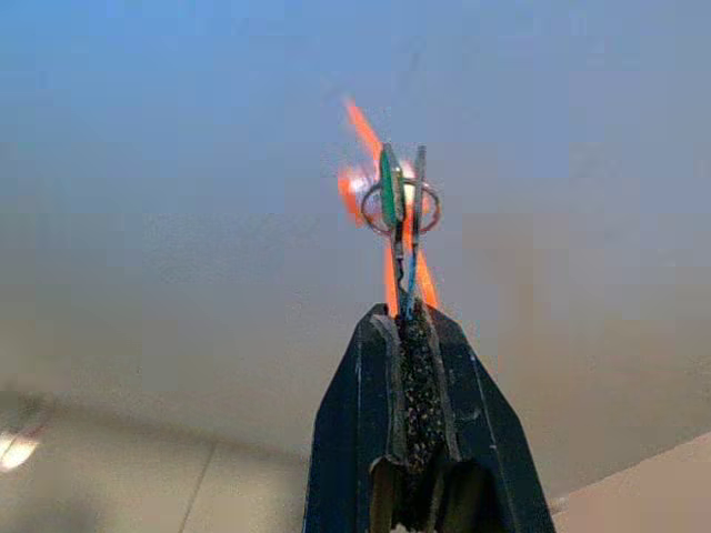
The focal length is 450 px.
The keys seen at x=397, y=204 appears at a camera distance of 0.113 metres.
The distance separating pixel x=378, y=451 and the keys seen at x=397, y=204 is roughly 0.063 metres.
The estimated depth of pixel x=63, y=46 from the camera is 0.201 metres.
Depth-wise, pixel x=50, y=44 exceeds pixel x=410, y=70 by 0.029 metres.
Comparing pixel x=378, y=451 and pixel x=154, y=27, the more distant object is pixel x=154, y=27.
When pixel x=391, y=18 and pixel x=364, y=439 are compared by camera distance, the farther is pixel x=391, y=18.
